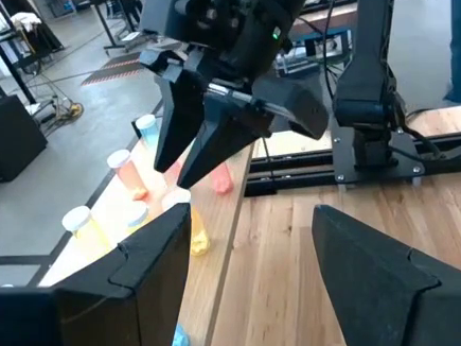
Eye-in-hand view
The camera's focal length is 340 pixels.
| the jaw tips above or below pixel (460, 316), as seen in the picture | above |
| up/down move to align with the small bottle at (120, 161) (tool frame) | down 8cm |
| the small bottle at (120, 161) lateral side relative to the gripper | left |
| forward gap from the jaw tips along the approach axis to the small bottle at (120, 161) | 26cm |
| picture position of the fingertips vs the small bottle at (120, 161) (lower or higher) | lower |
